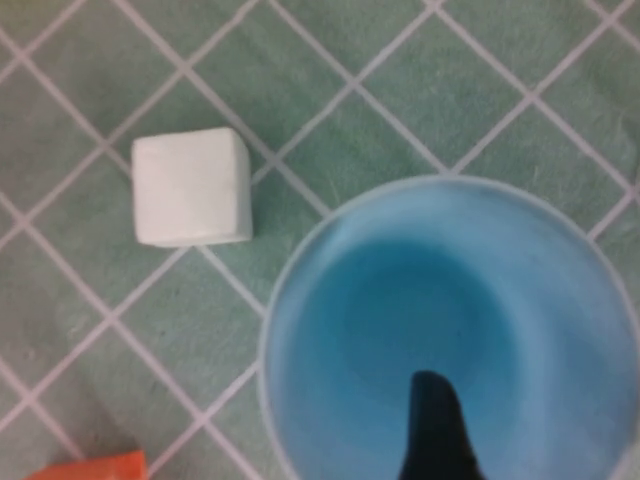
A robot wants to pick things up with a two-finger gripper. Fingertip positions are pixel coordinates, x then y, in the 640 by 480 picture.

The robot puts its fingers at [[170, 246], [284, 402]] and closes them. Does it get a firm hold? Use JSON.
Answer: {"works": false, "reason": "finger_hits_object"}

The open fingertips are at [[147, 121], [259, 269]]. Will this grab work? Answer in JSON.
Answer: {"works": true}

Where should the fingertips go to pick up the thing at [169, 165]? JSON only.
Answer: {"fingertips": [[120, 203], [280, 187]]}

